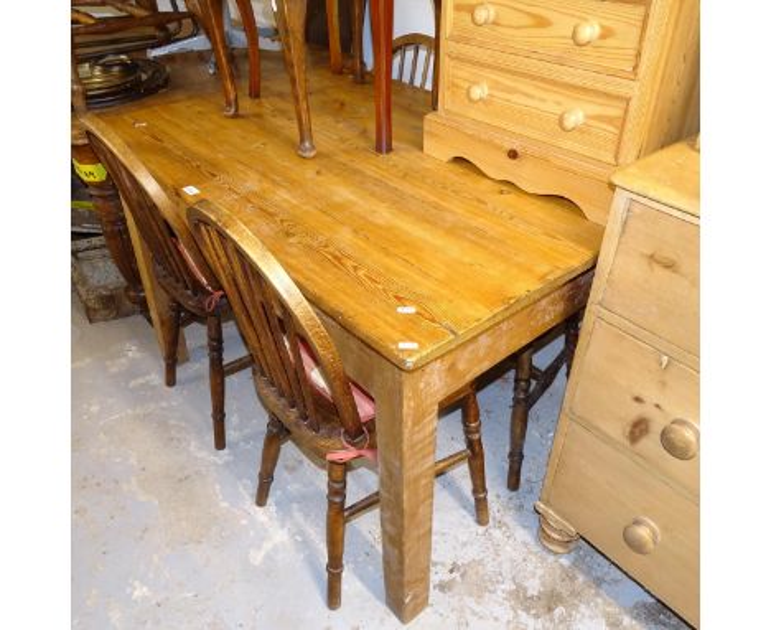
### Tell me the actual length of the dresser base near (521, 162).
0.50 m

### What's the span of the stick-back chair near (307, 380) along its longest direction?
0.94 m

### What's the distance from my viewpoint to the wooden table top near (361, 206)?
2.33 m

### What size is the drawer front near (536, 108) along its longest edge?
0.44 m

